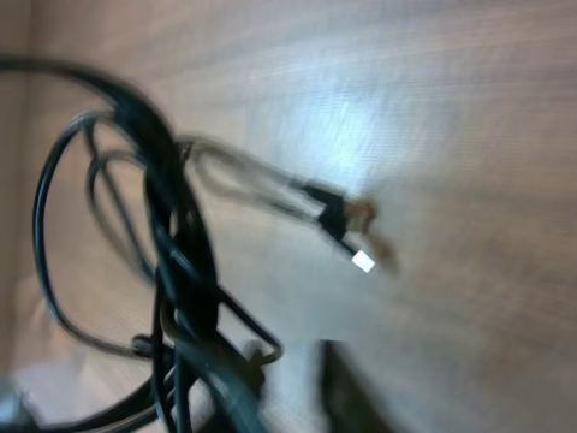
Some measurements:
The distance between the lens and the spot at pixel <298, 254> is 11.2in.
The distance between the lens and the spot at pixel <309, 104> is 11.0in.
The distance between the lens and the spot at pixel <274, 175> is 11.9in.
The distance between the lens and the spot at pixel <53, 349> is 24.7in.
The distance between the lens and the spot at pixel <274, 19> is 11.9in.
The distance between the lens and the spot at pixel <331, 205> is 10.5in.
